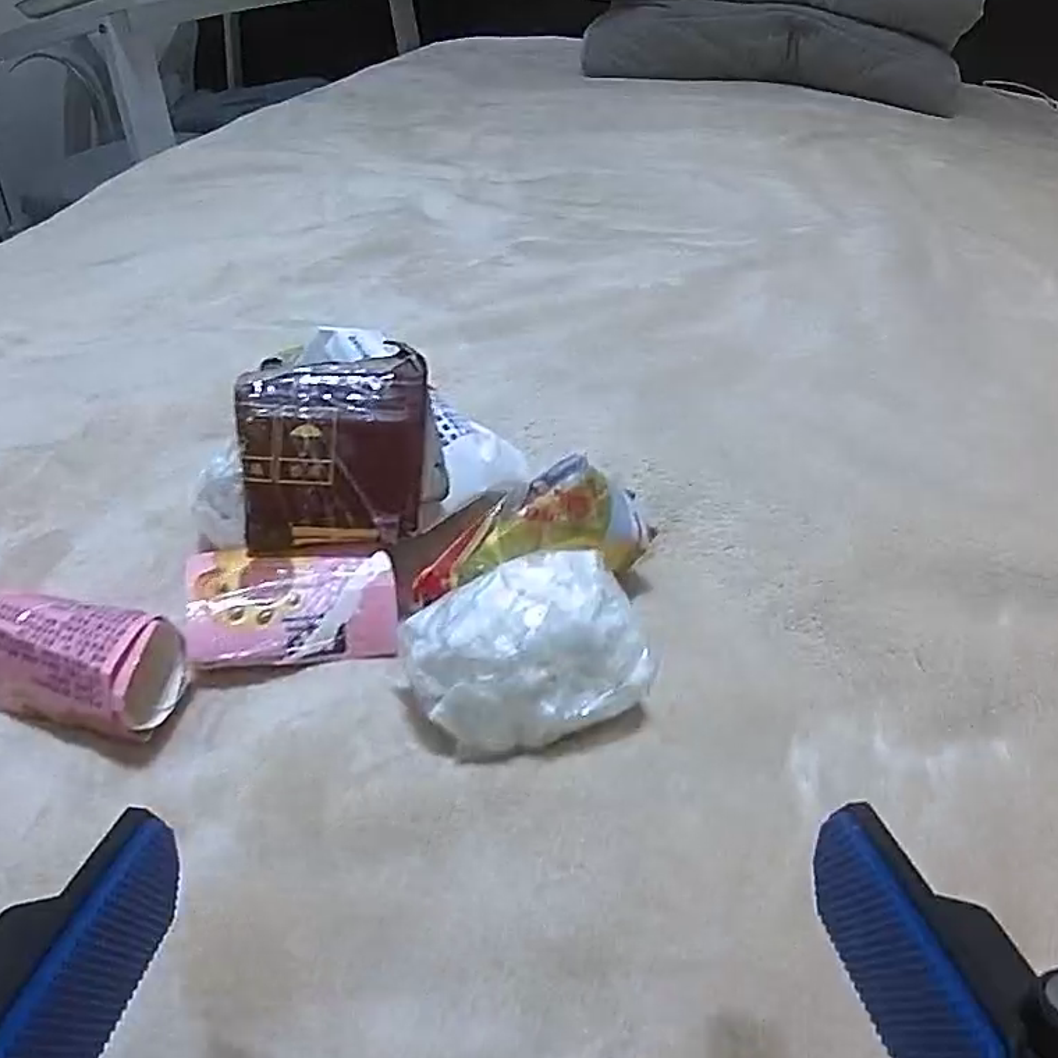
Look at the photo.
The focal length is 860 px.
### Teleop here, how wide is the plastic bag at (x=535, y=650) so I can set the jaws in centimetres?
About 5.5 cm

### How far back from the lens is the pink wrapper at (x=70, y=663) in centimetres?
About 20.3 cm

### How far away does the plastic bag at (x=535, y=650) sit from the point where this was shot in centimetres?
About 19.2 cm

